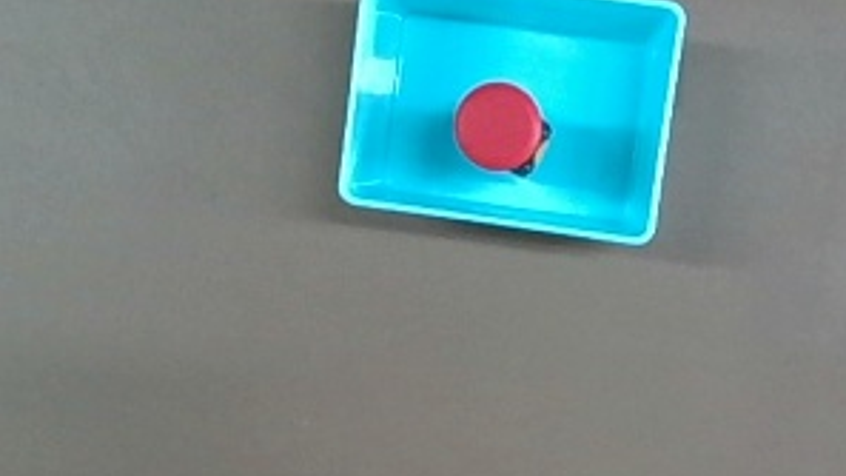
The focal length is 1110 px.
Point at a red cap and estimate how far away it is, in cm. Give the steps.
Pixel: (497, 115)
Endpoints: (457, 126), (542, 126)
Apparent span = 542 - 457 = 85 px
True span ≈ 3.8 cm
Distance = focal length · true span / apparent span = 1110 · 3.8 / 85 = 49.6 cm
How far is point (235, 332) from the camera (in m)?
0.576
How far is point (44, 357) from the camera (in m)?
0.578
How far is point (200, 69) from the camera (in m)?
0.560
